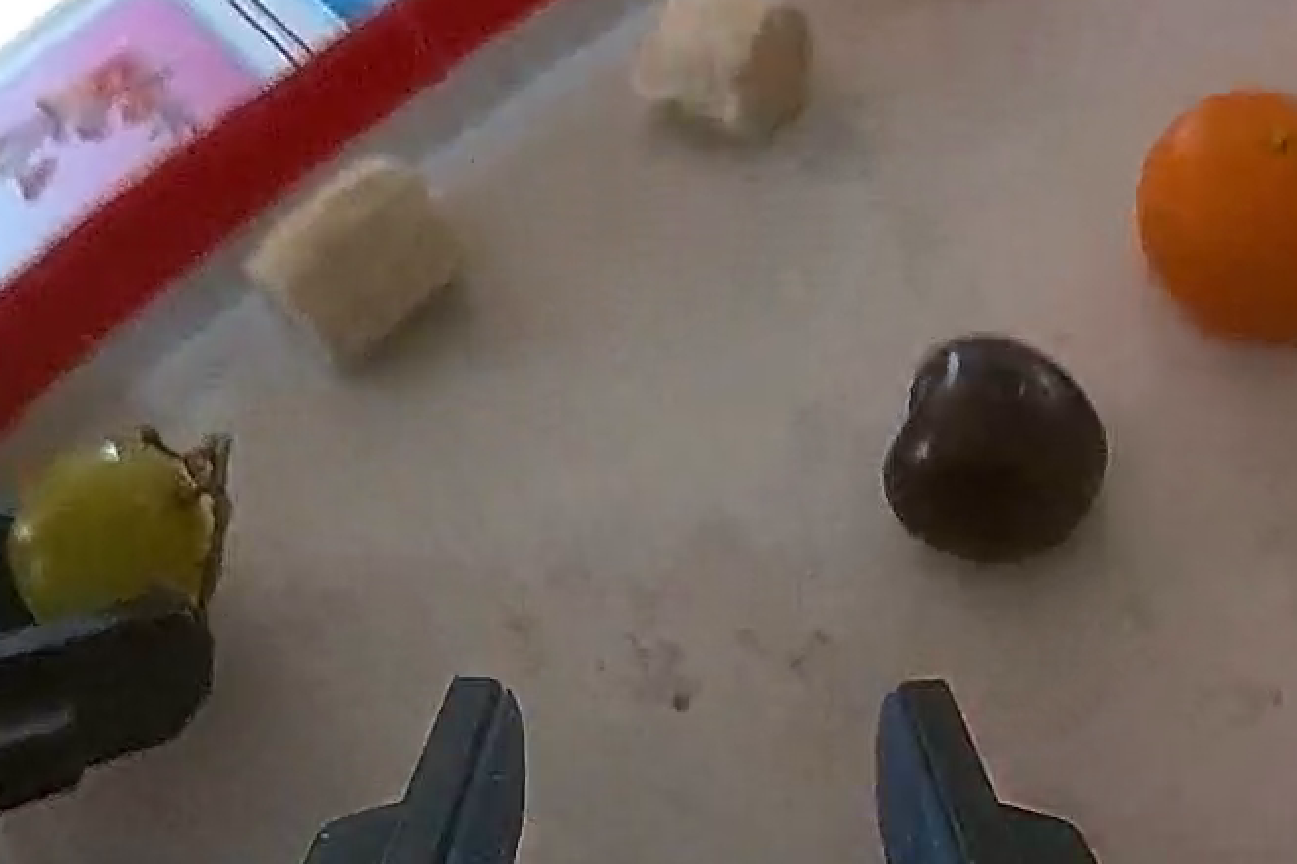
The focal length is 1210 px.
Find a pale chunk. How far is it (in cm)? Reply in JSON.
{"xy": [372, 245], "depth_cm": 17.3}
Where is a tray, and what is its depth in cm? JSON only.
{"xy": [601, 483], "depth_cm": 16.5}
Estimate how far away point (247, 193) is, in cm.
19.2
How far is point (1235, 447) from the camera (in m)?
0.154
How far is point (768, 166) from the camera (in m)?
0.194
